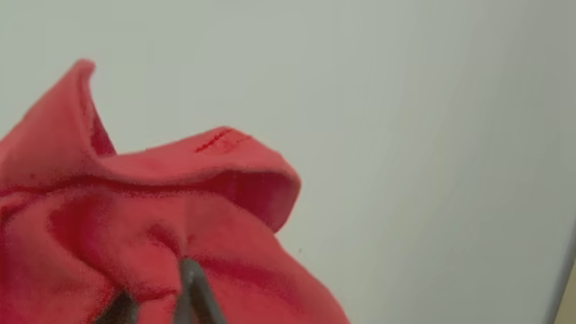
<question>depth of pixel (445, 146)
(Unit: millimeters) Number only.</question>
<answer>872</answer>
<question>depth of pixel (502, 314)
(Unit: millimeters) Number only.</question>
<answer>1143</answer>
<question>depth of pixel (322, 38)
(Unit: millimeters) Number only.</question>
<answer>653</answer>
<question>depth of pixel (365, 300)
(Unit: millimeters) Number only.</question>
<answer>815</answer>
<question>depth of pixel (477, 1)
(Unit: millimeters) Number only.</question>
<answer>851</answer>
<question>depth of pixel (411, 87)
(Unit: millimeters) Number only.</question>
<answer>784</answer>
